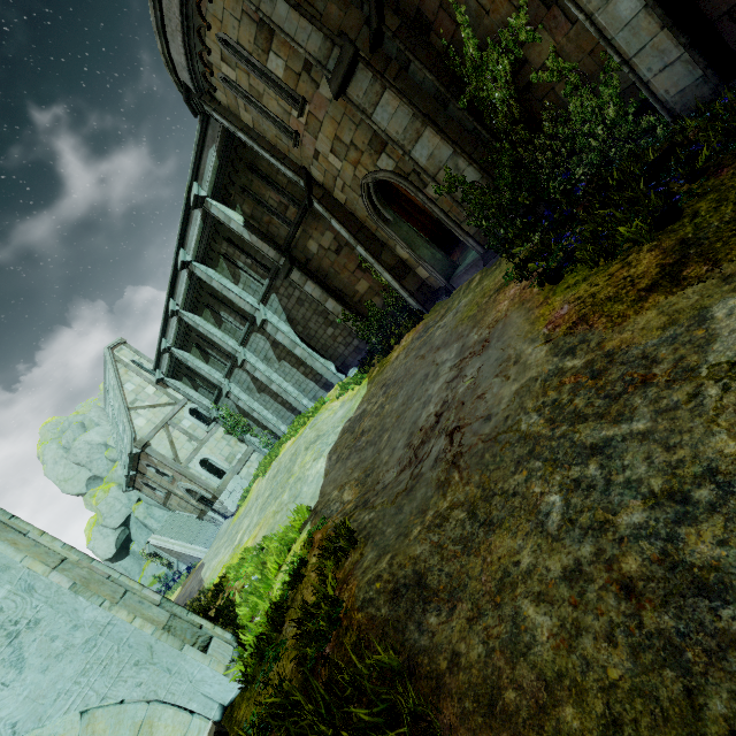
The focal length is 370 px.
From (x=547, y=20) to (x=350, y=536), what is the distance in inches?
332

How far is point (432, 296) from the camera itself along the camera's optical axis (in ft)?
40.5

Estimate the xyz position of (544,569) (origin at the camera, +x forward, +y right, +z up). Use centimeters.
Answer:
(271, 130, -149)

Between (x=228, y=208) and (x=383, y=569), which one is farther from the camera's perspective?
(x=228, y=208)

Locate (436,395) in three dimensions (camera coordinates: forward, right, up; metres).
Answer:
(6.74, 1.25, -0.50)

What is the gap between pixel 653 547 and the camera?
2.23 metres

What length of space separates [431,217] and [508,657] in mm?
16142

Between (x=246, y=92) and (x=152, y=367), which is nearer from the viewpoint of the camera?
(x=246, y=92)

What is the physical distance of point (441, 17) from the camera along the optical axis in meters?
7.11

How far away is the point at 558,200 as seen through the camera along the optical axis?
6277 millimetres

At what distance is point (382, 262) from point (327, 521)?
27.3ft

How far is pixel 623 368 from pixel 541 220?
4.22 m

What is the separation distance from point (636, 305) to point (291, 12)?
9289 mm

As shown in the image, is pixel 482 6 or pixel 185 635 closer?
pixel 185 635

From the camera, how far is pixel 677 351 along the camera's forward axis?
113 inches

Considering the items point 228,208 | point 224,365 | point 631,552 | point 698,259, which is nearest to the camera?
point 631,552

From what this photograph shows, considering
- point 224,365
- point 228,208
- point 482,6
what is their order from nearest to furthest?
point 482,6 → point 228,208 → point 224,365

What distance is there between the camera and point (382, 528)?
484 centimetres

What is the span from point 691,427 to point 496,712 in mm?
2229

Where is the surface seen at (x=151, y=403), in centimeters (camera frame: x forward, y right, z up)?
(2459, -1449, -234)

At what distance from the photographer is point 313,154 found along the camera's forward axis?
1053 cm

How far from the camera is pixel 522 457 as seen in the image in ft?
12.0

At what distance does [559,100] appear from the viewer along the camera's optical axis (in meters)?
6.76
